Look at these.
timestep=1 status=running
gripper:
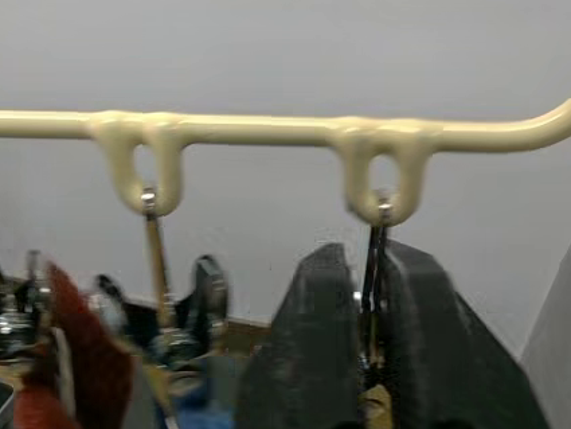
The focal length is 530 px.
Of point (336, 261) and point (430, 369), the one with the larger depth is point (336, 261).
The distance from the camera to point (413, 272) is 8 cm.
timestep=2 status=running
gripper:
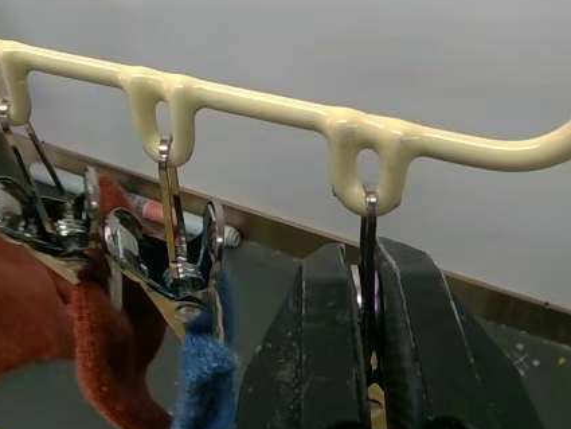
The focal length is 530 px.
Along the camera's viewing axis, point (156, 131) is 13 cm out.
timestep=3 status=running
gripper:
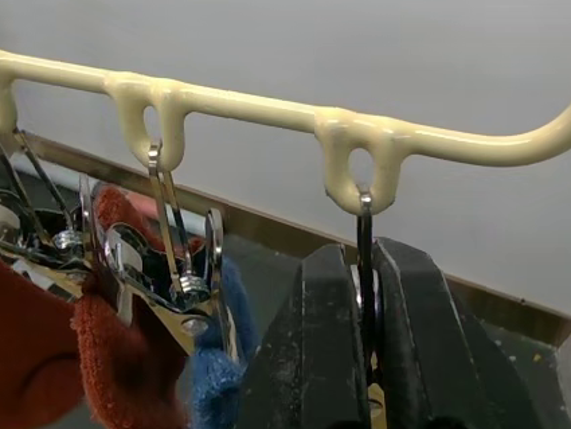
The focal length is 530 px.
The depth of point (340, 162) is 11 cm.
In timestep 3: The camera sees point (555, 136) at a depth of 9 cm.
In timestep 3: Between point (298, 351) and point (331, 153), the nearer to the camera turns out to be point (298, 351).
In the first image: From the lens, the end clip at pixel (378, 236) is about 10 cm away.
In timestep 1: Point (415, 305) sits 8 cm from the camera.
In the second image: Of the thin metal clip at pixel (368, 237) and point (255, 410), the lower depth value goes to point (255, 410).
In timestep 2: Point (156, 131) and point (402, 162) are 6 cm apart.
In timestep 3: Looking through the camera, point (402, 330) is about 7 cm away.
